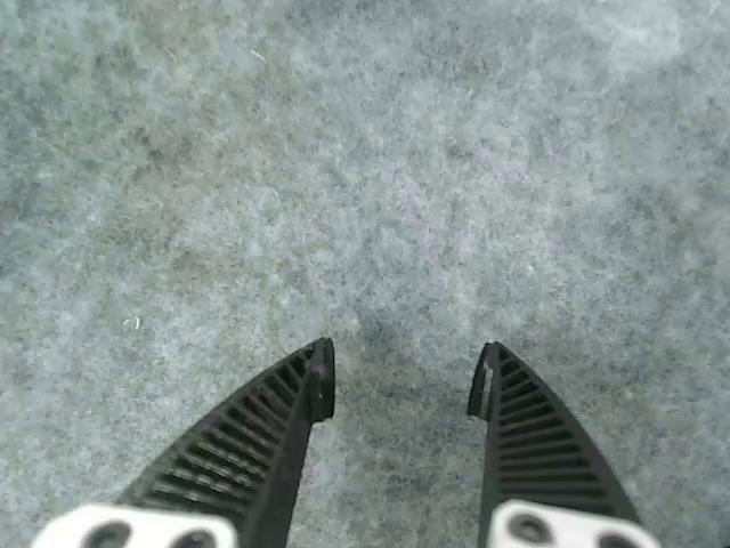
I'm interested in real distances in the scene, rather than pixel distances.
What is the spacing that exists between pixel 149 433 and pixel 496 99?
0.422 feet

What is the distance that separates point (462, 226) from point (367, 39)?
0.194 ft

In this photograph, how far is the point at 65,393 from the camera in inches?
5.34

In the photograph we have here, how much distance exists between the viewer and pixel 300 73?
0.144 m

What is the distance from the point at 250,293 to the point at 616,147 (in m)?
0.107

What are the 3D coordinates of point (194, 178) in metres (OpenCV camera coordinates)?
(-0.050, -0.026, 0.141)

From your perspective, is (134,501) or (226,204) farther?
(226,204)

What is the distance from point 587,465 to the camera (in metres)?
0.086

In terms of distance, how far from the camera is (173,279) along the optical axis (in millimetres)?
138

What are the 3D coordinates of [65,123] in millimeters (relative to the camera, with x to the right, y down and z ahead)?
(-86, -42, 142)

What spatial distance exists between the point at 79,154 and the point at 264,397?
8.9cm

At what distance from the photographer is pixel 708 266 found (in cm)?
13.9

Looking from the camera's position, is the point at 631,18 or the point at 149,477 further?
the point at 631,18

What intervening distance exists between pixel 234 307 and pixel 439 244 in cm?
5.8

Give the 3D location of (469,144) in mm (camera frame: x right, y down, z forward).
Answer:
(25, -36, 141)

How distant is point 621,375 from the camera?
13.6 cm

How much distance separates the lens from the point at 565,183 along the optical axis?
0.140 meters

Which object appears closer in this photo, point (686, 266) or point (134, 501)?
point (134, 501)

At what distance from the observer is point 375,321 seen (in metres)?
0.137

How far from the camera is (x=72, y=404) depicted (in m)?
0.135

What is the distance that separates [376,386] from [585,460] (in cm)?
6.0
